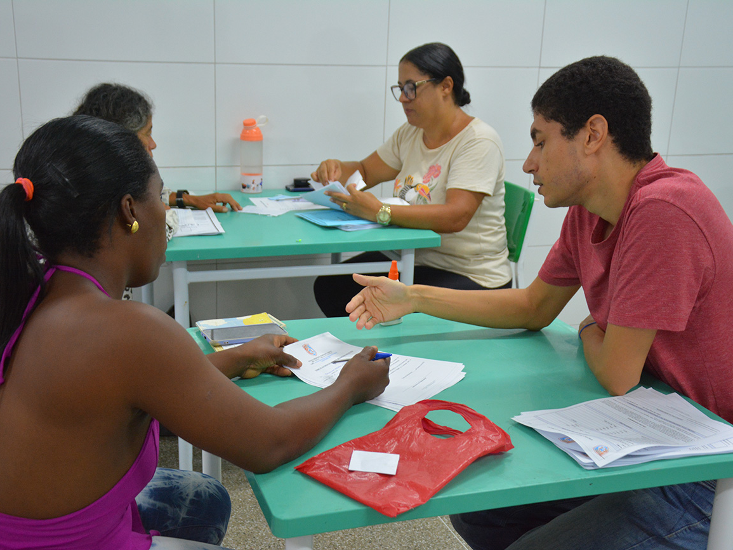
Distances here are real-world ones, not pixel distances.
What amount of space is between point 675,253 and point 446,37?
2.25m

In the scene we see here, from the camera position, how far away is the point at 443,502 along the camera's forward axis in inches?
36.7

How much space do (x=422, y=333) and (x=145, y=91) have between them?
74.8 inches

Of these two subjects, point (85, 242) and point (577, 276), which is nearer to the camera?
point (85, 242)

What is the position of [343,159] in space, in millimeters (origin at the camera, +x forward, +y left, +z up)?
(3184, 112, 549)

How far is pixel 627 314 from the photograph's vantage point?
1220 mm

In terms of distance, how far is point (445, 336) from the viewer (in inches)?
59.8

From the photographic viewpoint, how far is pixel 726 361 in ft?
4.09

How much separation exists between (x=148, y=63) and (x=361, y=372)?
6.97 ft

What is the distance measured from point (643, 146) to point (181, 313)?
145 cm

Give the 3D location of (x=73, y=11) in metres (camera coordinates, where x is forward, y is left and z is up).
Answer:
(2.65, 1.16, 1.04)

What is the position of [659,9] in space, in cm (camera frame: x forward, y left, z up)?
(343, -151, 136)

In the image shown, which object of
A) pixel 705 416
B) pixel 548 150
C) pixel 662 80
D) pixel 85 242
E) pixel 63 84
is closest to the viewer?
pixel 85 242

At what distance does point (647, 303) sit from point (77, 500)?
977 mm

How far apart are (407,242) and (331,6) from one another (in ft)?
4.16

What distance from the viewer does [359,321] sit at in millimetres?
1503

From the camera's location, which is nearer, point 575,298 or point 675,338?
point 675,338

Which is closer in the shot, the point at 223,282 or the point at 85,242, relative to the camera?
the point at 85,242

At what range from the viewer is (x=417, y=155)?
9.18 ft

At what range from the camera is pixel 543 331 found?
1.58 meters

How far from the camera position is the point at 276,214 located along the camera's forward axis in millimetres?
2594

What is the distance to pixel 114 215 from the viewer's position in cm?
95

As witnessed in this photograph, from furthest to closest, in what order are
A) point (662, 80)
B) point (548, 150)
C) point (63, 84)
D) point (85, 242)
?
1. point (662, 80)
2. point (63, 84)
3. point (548, 150)
4. point (85, 242)
